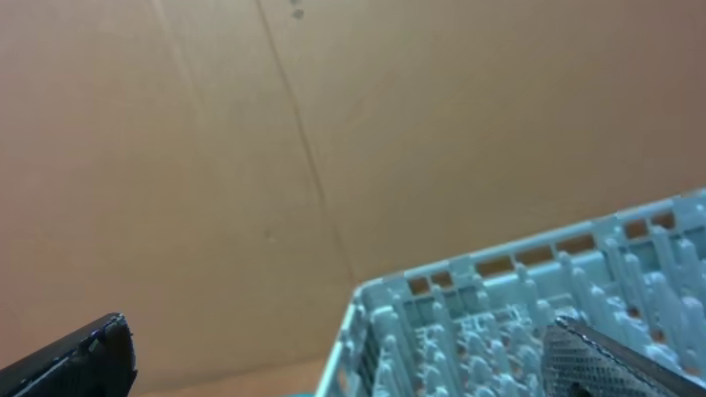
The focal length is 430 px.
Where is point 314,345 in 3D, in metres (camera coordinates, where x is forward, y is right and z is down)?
(0.695, -0.062, 0.235)

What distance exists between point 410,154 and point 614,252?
0.28 m

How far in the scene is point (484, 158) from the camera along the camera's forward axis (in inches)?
23.15

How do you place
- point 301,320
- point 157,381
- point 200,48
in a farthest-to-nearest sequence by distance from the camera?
point 157,381 → point 301,320 → point 200,48

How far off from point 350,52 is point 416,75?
9.6cm

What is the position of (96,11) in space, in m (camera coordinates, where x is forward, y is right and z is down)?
(0.629, -0.393, -0.287)

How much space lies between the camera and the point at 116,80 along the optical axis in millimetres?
649

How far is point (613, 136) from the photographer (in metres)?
0.56

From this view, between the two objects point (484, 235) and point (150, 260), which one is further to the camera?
point (150, 260)

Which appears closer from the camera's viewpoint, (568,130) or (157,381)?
(568,130)

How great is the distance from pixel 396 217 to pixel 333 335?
0.716 feet

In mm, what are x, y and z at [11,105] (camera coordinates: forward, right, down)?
(694, -577, -157)

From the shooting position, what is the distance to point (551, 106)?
1.836 ft

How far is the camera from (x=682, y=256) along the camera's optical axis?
51.4 cm

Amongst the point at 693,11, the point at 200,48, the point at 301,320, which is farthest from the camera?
the point at 301,320

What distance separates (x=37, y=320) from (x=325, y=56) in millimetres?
726

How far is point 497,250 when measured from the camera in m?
0.59

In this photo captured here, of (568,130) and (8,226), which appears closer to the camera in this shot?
(568,130)

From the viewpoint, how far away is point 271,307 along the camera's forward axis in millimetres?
693

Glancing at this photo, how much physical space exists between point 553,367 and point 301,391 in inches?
23.22

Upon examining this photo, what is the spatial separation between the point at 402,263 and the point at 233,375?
356 mm

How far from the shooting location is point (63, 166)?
0.70 meters

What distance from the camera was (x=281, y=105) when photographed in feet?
2.02
